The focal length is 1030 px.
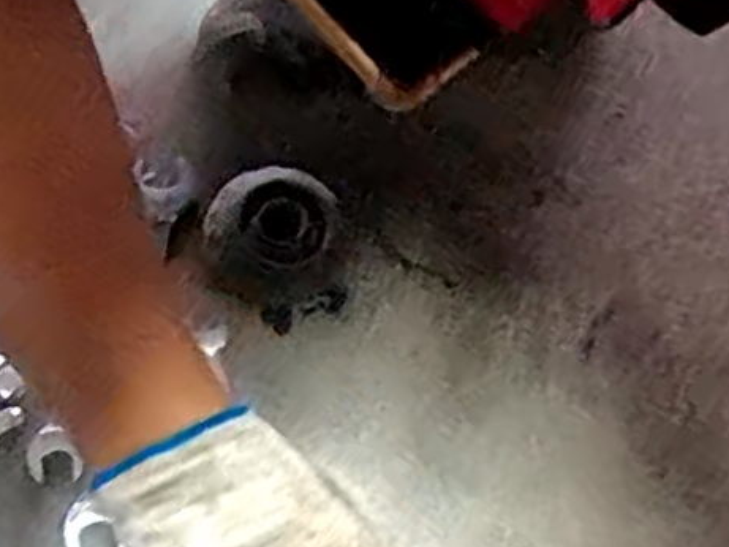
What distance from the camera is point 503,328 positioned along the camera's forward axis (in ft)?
2.19

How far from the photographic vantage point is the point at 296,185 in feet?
2.07

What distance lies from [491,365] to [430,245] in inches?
3.24

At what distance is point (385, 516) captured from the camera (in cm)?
61.8

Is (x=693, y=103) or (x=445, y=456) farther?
(x=693, y=103)

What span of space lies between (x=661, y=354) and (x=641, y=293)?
0.131 ft

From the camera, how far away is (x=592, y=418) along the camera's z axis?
662 mm

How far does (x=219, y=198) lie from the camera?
2.038ft

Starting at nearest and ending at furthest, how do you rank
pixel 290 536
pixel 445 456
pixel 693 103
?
1. pixel 290 536
2. pixel 445 456
3. pixel 693 103

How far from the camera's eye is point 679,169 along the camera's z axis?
0.73 m

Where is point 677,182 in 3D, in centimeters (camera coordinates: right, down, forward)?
(19.5, -5.9, 72.2)

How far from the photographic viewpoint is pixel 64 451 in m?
0.58

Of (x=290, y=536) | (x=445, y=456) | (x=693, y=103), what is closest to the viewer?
(x=290, y=536)

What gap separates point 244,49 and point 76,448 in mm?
264

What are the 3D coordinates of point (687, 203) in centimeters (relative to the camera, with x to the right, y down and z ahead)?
(20.0, -4.6, 72.0)

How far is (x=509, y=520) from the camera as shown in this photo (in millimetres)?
635

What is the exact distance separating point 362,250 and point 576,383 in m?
0.15

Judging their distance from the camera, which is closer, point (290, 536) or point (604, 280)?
point (290, 536)

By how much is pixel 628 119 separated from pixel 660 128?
22 millimetres

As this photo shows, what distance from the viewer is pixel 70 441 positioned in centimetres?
58.7

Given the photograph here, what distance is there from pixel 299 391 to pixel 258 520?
0.983 feet

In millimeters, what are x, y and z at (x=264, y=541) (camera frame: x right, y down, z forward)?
(-32, 85, 329)
